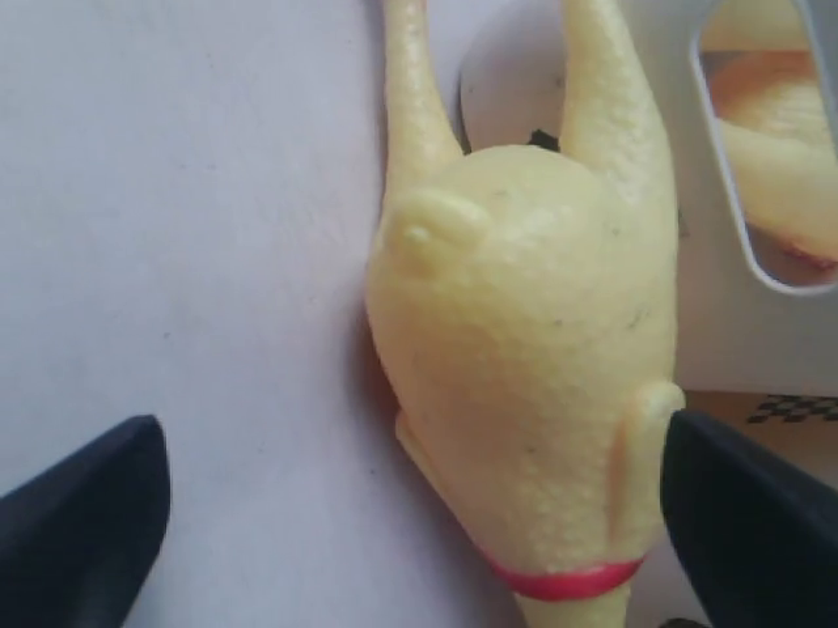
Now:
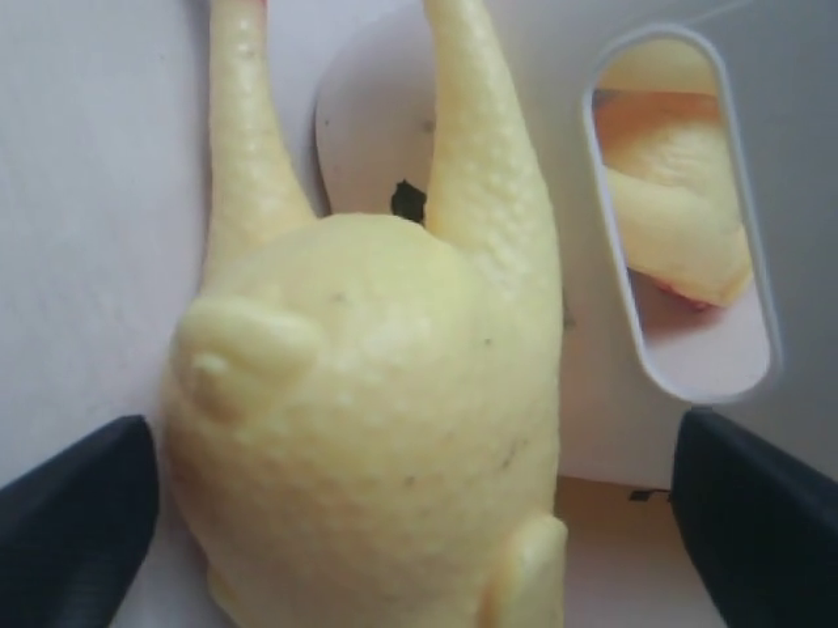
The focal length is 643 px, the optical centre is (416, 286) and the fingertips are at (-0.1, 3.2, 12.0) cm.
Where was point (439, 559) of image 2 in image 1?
[581, 391]
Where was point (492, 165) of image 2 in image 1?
[615, 101]
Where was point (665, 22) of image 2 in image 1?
out of view
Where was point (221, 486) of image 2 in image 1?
[420, 326]
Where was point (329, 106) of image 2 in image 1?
[472, 77]
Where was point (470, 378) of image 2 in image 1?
[602, 253]
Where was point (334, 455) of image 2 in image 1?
[503, 300]
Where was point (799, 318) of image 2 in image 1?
out of view
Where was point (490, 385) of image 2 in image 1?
[618, 261]
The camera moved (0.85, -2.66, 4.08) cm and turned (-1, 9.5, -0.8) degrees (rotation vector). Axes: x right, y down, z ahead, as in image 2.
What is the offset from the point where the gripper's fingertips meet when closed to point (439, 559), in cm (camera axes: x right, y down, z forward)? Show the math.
In image 1: (581, 391)
Lens distortion: small
Corrected for the turn = (581, 391) rotated by (1, -9.5, 0.8) degrees = (469, 378)
Parallax in y = 378 - 559 = -181 px
Pixels from centre = 378 - 286 = 92 px
Depth = (focal length * move down - pixels from centre * move ahead) / parallax = (643 * (-2.66) - 92 * 4.08) / (-181) = (-1710.38 - 375.36) / (-181) = -2085.74 / (-181) = 11.5 cm
Right of the camera = (x - centre x) * depth / focal length = (439 - 416) * 11.5 / 643 = 0.4 cm
Down from the camera = (y - centre y) * depth / focal length = (559 - 286) * 11.5 / 643 = 4.9 cm
From the fingertips = (right, down, depth) - fingertips = (0.4, 4.9, 11.5) - (-0.1, 3.2, 12.0) = (0.5, 1.7, -0.5) cm
Would closing now pinch that exact spot? maybe
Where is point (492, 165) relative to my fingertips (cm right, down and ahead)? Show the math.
In image 1: (615, 101)
Lens distortion: small
Corrected for the turn = (615, 101) rotated by (1, -9.5, 0.8) degrees = (506, 98)
Parallax in y = 98 - 165 = -67 px
Pixels from centre = 98 - 286 = -188 px
Depth = (focal length * move down - pixels from centre * move ahead) / parallax = (643 * (-2.66) - (-188) * 4.08) / (-67) = (-1710.38 - (-767.04)) / (-67) = -943.34 / (-67) = 14.1 cm
Right of the camera = (x - centre x) * depth / focal length = (492 - 416) * 14.1 / 643 = 1.7 cm
Down from the camera = (y - centre y) * depth / focal length = (165 - 286) * 14.1 / 643 = -2.7 cm
From the fingertips = (right, down, depth) - fingertips = (1.7, -2.7, 14.1) - (-0.1, 3.2, 12.0) = (1.8, -5.9, 2.1) cm
Would closing now pinch that exact spot? no
